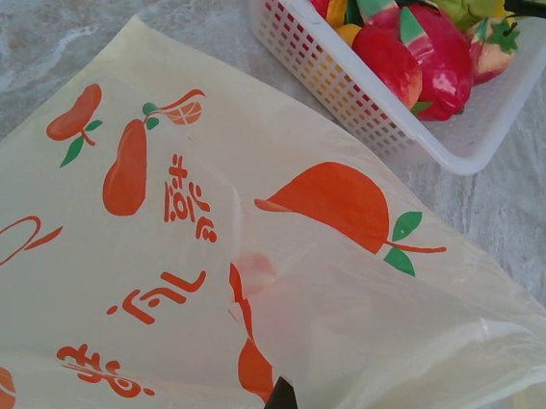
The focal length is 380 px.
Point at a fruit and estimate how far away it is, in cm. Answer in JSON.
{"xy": [379, 48], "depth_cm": 28.3}
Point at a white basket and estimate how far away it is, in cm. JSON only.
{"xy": [287, 26], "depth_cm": 29.0}
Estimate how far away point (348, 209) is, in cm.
15.7
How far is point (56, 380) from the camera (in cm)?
23.2
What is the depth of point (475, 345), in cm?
9.0
